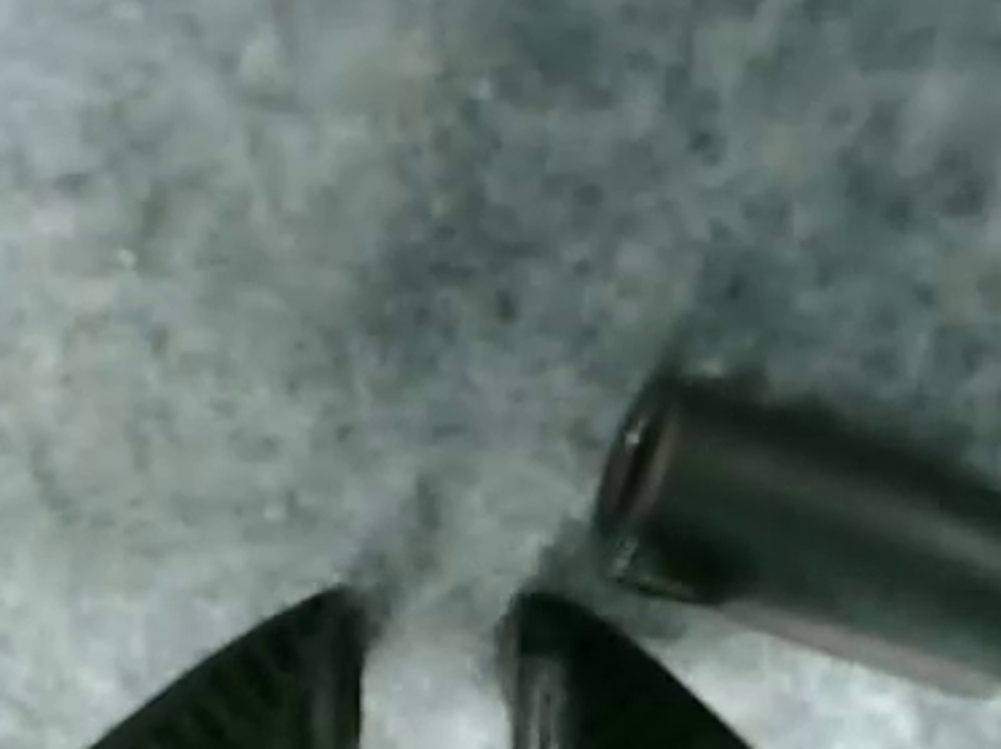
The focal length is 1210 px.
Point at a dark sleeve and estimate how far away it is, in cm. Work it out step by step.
Pixel: (827, 530)
Opposite edges: (795, 644), (865, 424)
Apparent span = √((865 − 795)² + (644 − 424)²) = 231 px
Actual span ≈ 2.3 cm
Distance = focal length × actual span ÷ apparent span = 1210 × 2.3 ÷ 231 = 12.0 cm
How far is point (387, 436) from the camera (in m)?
0.131
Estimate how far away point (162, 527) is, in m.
0.140
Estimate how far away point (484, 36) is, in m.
0.111
